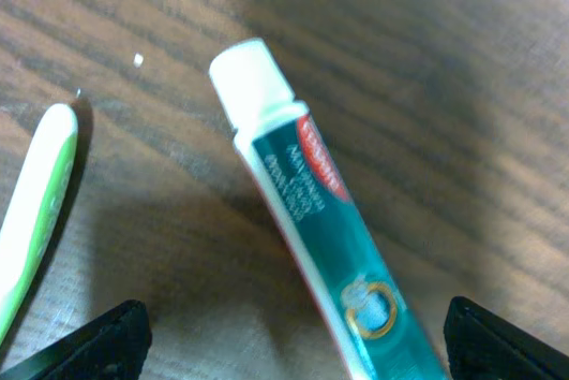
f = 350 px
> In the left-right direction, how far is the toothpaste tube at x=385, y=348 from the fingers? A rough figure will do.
Right by 3 cm
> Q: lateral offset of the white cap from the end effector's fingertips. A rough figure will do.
Left by 1 cm
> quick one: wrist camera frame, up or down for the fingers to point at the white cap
Up
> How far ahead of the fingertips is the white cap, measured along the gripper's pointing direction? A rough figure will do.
2 cm
